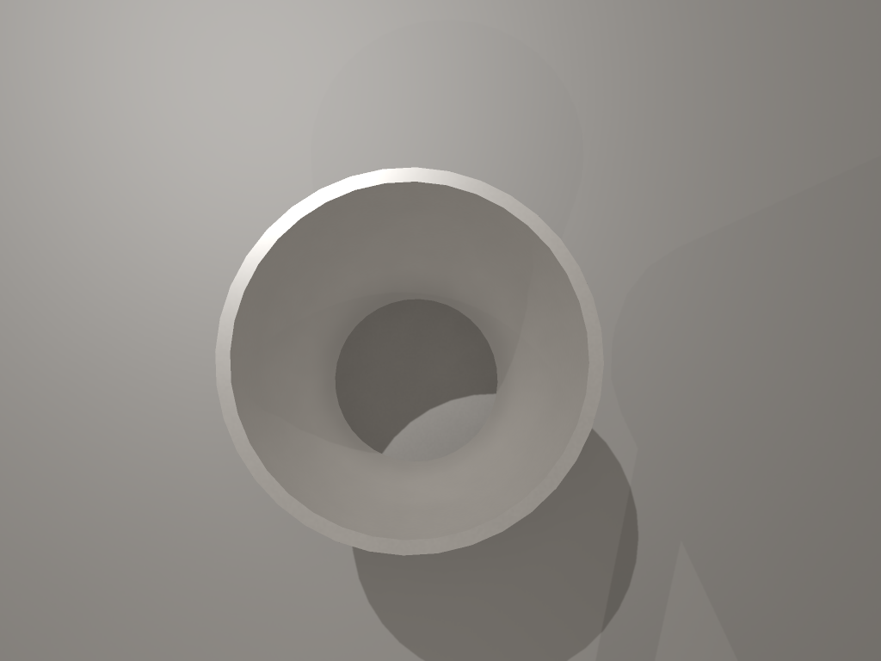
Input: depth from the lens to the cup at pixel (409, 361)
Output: About 0.293 meters.
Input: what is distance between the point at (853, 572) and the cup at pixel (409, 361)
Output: Estimated: 0.149 meters.
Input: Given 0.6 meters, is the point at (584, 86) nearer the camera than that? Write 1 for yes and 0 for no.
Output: 1
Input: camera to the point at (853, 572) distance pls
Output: It's about 0.293 meters away.
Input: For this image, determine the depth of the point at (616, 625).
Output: Depth: 0.290 meters.
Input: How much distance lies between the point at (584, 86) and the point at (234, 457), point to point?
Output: Somewhere around 0.159 meters.
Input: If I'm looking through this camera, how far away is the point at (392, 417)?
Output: About 0.292 meters from the camera.
